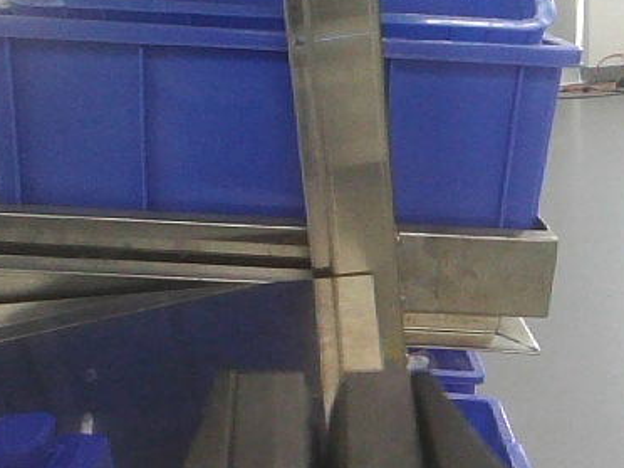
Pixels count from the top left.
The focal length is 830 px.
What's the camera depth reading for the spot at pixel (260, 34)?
607 mm
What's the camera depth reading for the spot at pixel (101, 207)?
667 mm
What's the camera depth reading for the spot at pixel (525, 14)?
667 mm
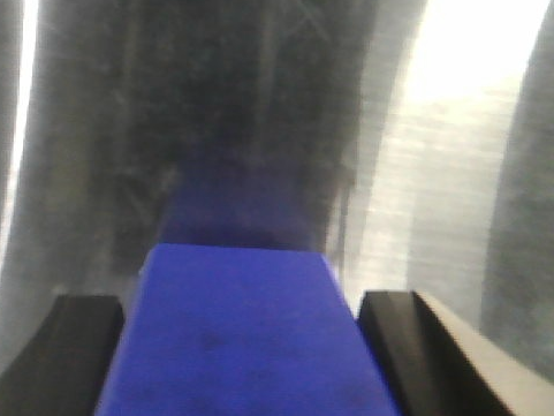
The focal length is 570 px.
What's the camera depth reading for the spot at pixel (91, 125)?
143 mm
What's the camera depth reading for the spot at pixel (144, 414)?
71 mm
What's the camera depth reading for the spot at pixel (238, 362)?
83 mm
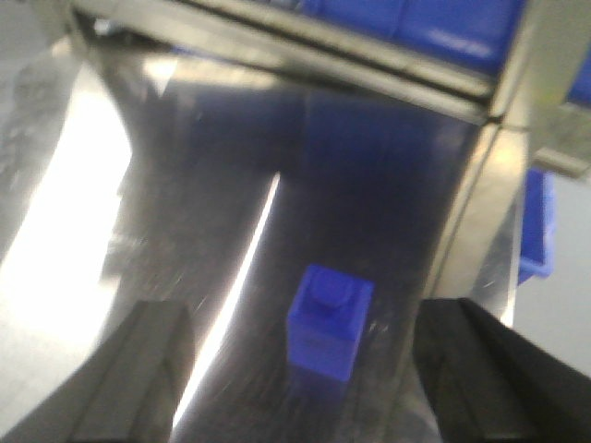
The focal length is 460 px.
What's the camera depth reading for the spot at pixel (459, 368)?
86 mm
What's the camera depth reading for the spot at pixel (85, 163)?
466 mm
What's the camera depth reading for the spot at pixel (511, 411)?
77 mm
